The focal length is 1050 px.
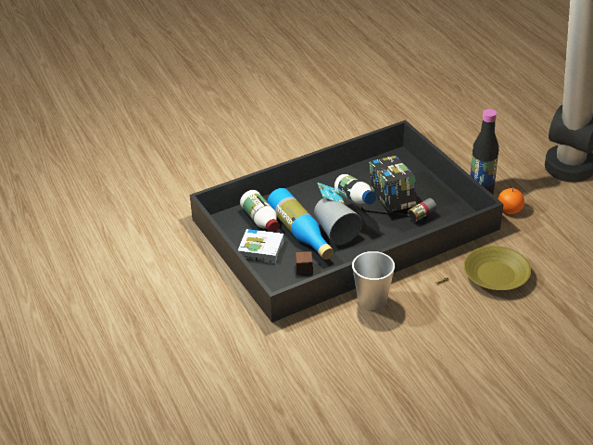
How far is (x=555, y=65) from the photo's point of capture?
9.764 feet

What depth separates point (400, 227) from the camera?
2.430 metres

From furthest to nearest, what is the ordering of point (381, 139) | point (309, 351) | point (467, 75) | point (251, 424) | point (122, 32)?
point (122, 32) > point (467, 75) > point (381, 139) > point (309, 351) > point (251, 424)

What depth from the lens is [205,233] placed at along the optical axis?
95.20 inches

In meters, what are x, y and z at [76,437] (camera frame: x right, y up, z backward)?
(-0.416, -0.406, -1.979)

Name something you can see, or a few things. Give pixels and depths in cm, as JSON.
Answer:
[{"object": "cup", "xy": [372, 279], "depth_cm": 215.1}, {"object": "bottle", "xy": [354, 189], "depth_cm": 236.3}]

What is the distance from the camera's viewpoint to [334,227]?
241.9cm

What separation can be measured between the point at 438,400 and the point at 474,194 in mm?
608

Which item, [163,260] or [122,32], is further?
[122,32]

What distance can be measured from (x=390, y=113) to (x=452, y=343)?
85.7 cm

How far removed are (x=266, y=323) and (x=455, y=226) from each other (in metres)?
0.482

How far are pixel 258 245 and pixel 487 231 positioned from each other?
0.529 m

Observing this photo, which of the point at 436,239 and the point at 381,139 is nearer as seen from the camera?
the point at 436,239

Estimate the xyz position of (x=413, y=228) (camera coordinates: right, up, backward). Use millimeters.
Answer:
(272, -14, -2426)

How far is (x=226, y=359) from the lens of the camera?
6.970 ft

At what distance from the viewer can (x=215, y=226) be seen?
2.336 metres

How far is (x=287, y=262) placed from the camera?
2.344m

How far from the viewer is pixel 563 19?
318.3cm
